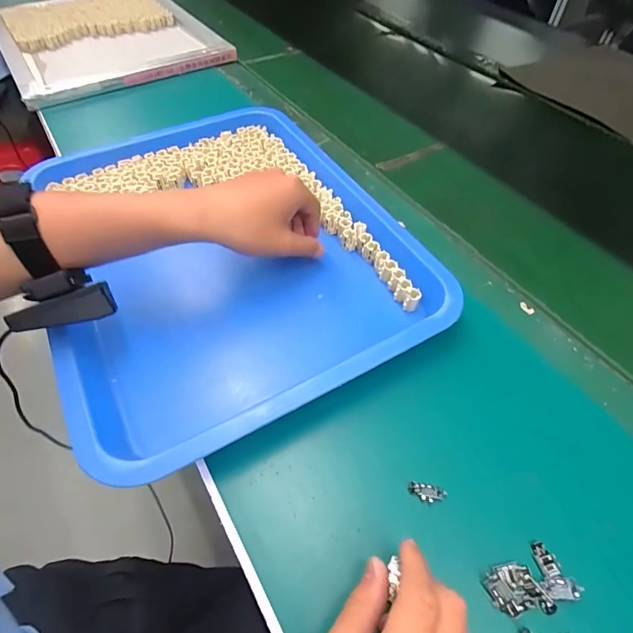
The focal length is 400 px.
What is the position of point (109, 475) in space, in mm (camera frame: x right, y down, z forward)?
(-137, 105, 265)

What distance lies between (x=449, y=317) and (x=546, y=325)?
121 mm

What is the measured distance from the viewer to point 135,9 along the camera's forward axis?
91.5 centimetres

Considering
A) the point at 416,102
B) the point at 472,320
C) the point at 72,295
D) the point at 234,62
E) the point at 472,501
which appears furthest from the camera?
the point at 416,102

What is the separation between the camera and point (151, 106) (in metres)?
0.73

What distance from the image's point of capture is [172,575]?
0.43m

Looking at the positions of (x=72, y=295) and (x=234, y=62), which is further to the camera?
(x=234, y=62)

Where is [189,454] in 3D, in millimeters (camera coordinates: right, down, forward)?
(-88, 96, 275)

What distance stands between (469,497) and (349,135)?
23.09 inches

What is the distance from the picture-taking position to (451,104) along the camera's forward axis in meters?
1.29

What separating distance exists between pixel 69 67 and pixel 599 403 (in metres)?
1.11

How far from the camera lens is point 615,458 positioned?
1.069 feet

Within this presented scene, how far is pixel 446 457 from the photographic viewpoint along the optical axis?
14.02 inches

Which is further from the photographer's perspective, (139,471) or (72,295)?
(72,295)

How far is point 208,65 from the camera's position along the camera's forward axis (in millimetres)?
757

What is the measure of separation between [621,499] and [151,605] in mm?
431

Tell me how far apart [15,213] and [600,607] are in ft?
1.64

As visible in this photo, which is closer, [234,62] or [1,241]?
[1,241]

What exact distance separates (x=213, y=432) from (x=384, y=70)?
1.33m

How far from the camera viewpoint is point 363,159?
0.57 metres

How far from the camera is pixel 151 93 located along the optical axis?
72.1cm

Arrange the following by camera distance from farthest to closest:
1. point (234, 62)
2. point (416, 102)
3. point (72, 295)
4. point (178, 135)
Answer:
point (416, 102)
point (234, 62)
point (178, 135)
point (72, 295)

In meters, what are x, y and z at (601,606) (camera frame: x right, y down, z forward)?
(0.203, 0.207, 0.284)
